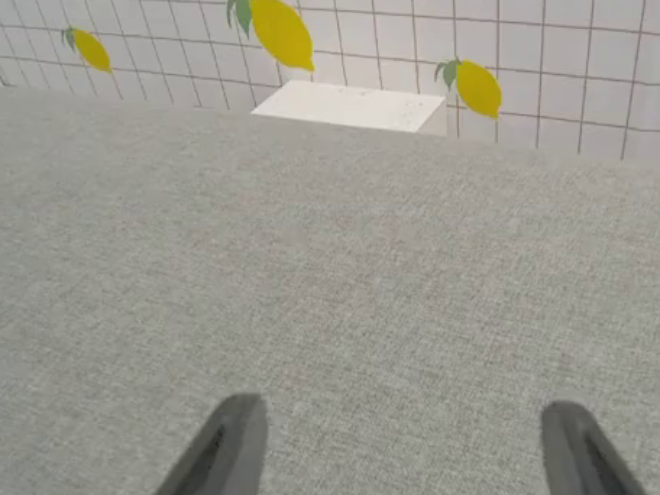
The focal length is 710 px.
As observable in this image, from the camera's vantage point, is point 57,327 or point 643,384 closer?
point 643,384

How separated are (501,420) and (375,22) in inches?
29.70

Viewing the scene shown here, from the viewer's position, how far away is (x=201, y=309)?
238mm

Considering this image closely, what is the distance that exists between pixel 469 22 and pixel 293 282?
25.52 inches

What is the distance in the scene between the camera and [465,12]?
813 mm

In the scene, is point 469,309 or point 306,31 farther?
point 306,31

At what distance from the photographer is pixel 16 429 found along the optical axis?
203 mm

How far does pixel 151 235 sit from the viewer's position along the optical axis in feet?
0.92

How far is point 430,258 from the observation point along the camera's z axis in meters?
0.25

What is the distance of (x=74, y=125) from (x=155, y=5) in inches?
26.67

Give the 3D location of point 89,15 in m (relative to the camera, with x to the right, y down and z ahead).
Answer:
(-0.338, -0.325, 1.089)

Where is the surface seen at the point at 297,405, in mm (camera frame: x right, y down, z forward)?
(-9, 44, 196)

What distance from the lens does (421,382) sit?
19.6 centimetres

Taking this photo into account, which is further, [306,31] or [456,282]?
[306,31]

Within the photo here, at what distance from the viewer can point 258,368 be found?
21.0cm

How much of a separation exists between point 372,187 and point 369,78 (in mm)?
649

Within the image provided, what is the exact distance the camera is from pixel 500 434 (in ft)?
0.58
